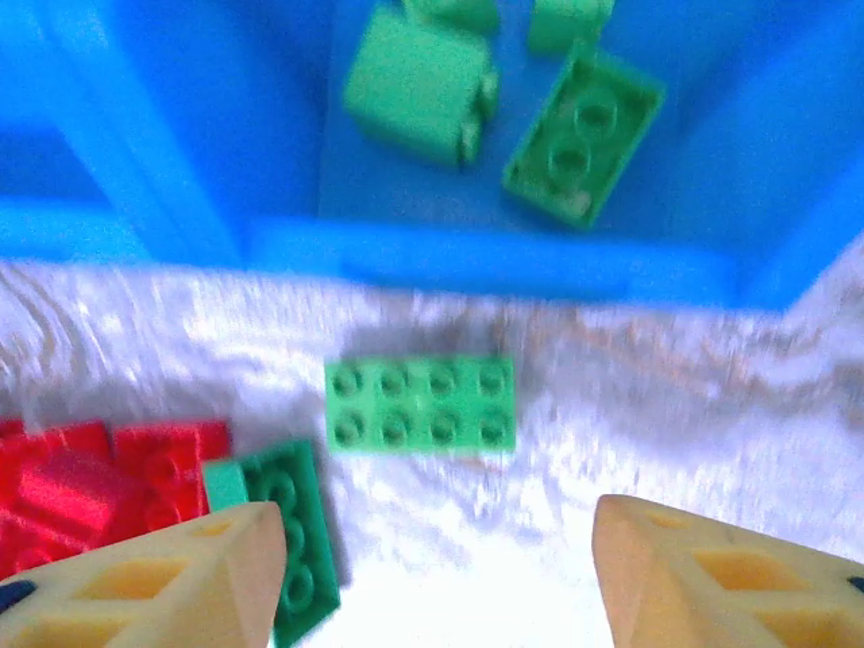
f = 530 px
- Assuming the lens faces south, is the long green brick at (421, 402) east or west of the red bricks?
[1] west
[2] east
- 1
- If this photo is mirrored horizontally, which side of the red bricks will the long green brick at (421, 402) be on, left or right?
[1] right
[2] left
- 2
